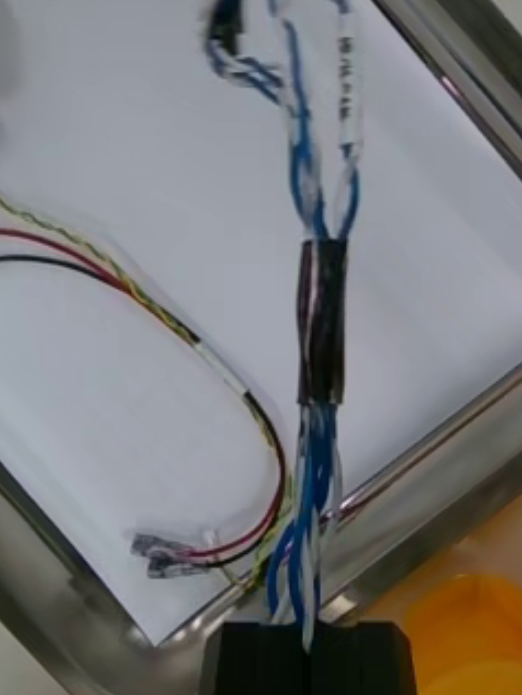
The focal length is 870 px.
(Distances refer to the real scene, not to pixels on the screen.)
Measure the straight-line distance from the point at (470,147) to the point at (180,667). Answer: 21.2 centimeters
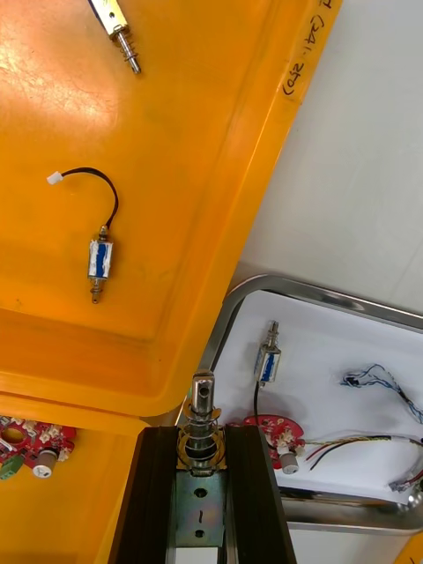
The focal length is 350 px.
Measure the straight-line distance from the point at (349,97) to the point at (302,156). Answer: 5.3 centimeters
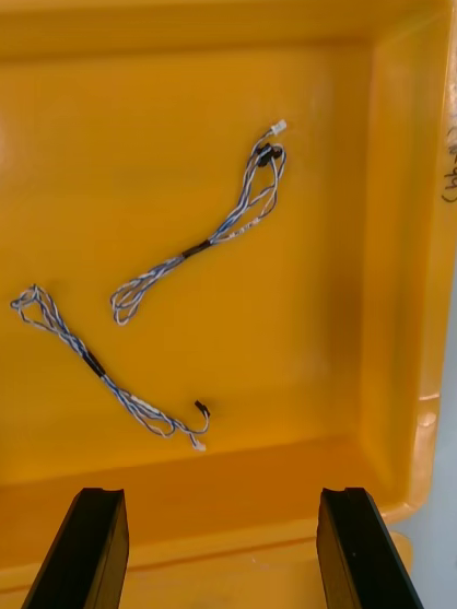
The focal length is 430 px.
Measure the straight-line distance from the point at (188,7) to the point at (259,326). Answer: 18.5 centimeters
